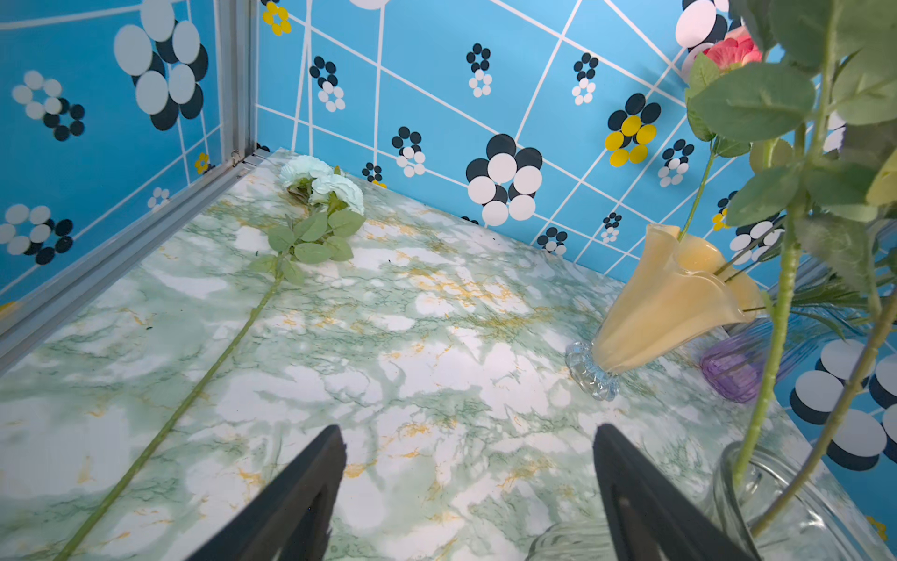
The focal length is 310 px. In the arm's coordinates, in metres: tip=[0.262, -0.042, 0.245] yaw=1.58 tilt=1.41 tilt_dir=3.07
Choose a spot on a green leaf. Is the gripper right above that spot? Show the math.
Green leaf: at (755, 104)
Where the gripper would land: below the image
Offset right in the image ≈ 0.096 m
Offset up in the image ≈ 0.109 m
Image right, in the arm's axes = (cos(yaw), sin(yaw)) = (cos(1.58), sin(1.58)) = (-0.009, 1.000)
Image up, in the arm's axes = (-sin(yaw), cos(yaw)) = (-1.000, -0.009)
Move = offset right × image right + offset up × image up = 0.096 × (-0.009, 1.000) + 0.109 × (-1.000, -0.009) = (-0.110, 0.095) m
New position = tip + move = (0.262, -0.042) + (-0.110, 0.095) = (0.152, 0.053) m
Length of the move = √((-0.110)² + 0.095²) = 0.145 m
Lined up (within 0.02 m)? 0.145 ≥ 0.02, so no
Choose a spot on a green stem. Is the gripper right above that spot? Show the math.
Green stem: at (138, 464)
Where the gripper would land: below the image
Offset right in the image ≈ -0.155 m
Offset up in the image ≈ 0.055 m
Image right, in the arm's axes = (cos(yaw), sin(yaw)) = (cos(1.58), sin(1.58)) = (-0.009, 1.000)
Image up, in the arm's axes = (-sin(yaw), cos(yaw)) = (-1.000, -0.009)
Move = offset right × image right + offset up × image up = -0.155 × (-0.009, 1.000) + 0.055 × (-1.000, -0.009) = (-0.054, -0.155) m
New position = tip + move = (0.262, -0.042) + (-0.054, -0.155) = (0.208, -0.197) m
Length of the move = √((-0.054)² + (-0.155)²) = 0.164 m
Lined up (within 0.02 m)? 0.164 ≥ 0.02, so no
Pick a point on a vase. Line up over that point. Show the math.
Vase: at (677, 300)
Where the gripper would land: below the image
Offset right in the image ≈ 0.276 m
Offset up in the image ≈ 0.207 m
Image right, in the arm's axes = (cos(yaw), sin(yaw)) = (cos(1.58), sin(1.58)) = (-0.009, 1.000)
Image up, in the arm's axes = (-sin(yaw), cos(yaw)) = (-1.000, -0.009)
Move = offset right × image right + offset up × image up = 0.276 × (-0.009, 1.000) + 0.207 × (-1.000, -0.009) = (-0.209, 0.274) m
New position = tip + move = (0.262, -0.042) + (-0.209, 0.274) = (0.053, 0.232) m
Length of the move = √((-0.209)² + 0.274²) = 0.345 m
Lined up before moving (within 0.02 m)? 0.345 ≥ 0.02, so no
